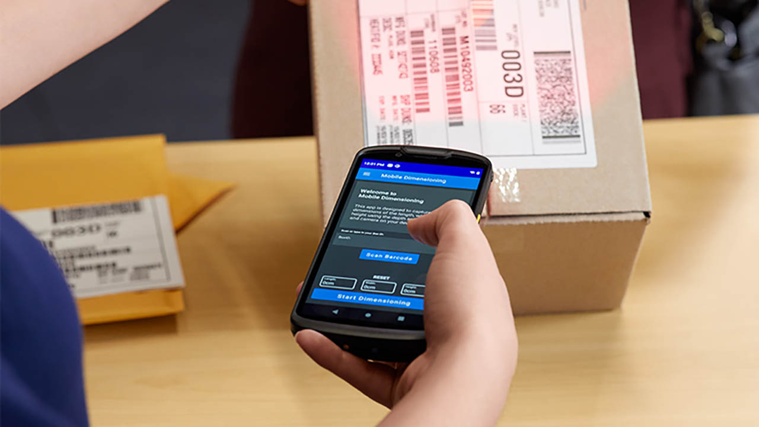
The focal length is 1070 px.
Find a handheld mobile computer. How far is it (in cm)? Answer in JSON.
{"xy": [384, 249], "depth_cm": 59.7}
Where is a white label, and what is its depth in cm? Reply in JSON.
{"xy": [110, 245], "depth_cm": 74.7}
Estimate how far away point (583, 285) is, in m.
0.682
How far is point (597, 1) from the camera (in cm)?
65.8
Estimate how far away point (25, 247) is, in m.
0.426
